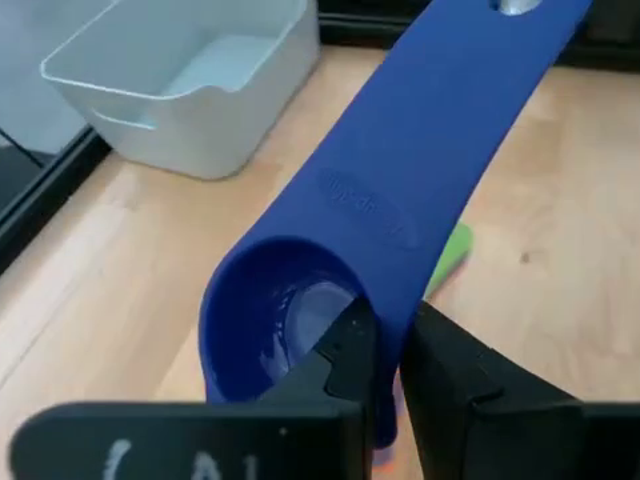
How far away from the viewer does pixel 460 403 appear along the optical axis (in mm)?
59

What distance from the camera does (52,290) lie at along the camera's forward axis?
11.73 inches

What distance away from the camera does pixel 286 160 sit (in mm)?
326

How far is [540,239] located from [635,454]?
241 mm

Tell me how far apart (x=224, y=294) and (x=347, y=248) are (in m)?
0.04

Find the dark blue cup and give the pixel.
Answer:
(354,267)

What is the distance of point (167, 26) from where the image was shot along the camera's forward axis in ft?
1.26

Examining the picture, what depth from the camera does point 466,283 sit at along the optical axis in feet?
0.80

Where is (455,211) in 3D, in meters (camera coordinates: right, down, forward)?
(0.028, -0.006, 0.088)

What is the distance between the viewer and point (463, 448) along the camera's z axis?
0.194ft

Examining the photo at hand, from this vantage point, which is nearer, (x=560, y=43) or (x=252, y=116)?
(x=560, y=43)

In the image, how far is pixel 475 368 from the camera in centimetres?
6.5

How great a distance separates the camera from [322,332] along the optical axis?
0.381ft

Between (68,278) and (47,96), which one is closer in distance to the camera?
(68,278)

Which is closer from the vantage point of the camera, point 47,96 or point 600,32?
point 600,32

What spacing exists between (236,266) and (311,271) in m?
0.02

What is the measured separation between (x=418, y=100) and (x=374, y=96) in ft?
0.03

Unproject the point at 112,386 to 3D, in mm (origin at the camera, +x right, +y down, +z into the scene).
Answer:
(-117, 83, 249)
